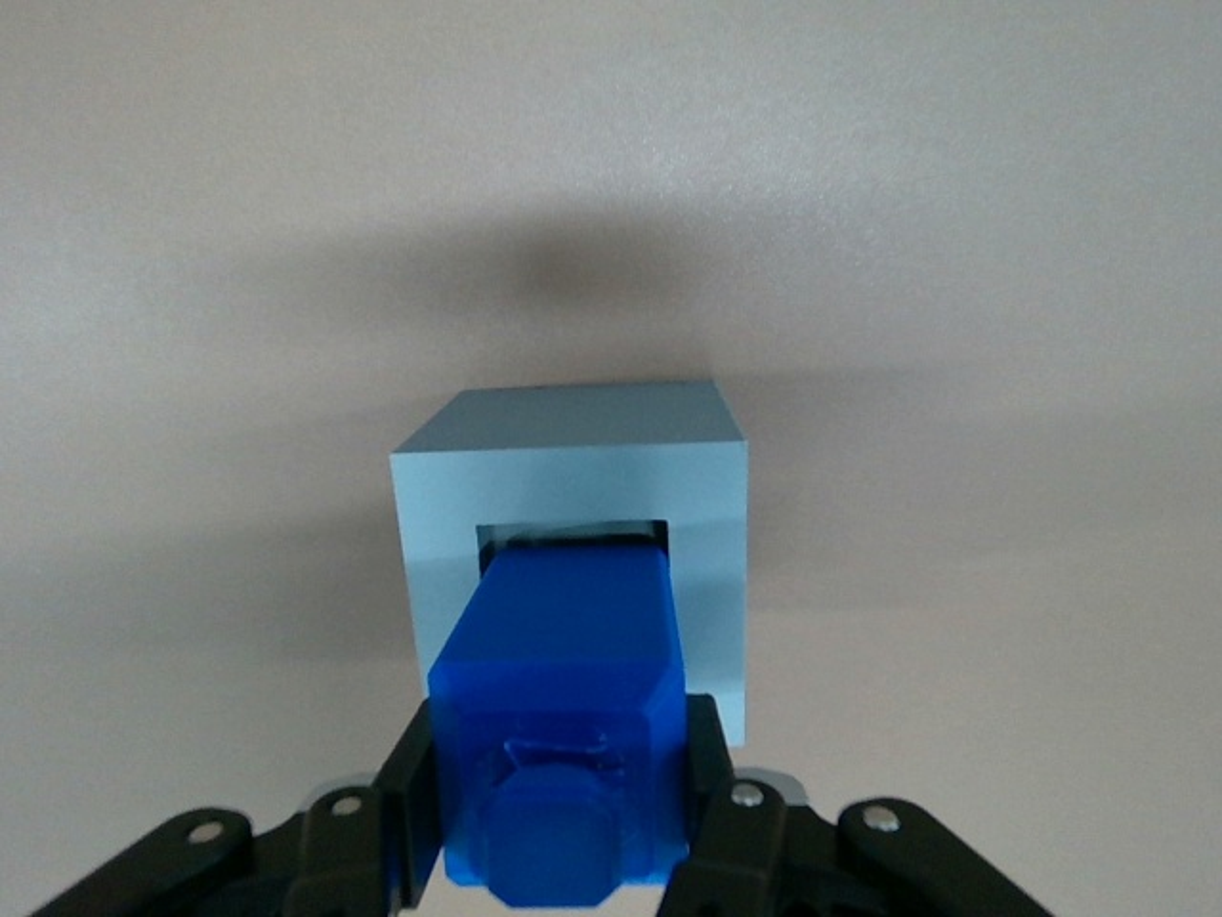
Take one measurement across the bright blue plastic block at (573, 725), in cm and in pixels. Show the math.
Physical size: about 4.5 cm
Opposite edges: (435, 733), (685, 720)
Apparent size = sqrt((685 - 435)^2 + (733 - 720)^2) = 250 px
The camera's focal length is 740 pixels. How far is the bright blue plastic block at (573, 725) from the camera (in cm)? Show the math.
Depth = focal length * physical size / apparent size = 740 * 4.5 / 250 = 13.3 cm
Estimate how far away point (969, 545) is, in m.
0.27
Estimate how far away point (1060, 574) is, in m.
0.28
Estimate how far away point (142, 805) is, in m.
0.31
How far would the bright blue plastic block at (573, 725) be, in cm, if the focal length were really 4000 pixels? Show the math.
Depth = focal length * physical size / apparent size = 4000 * 4.5 / 250 = 72.0 cm
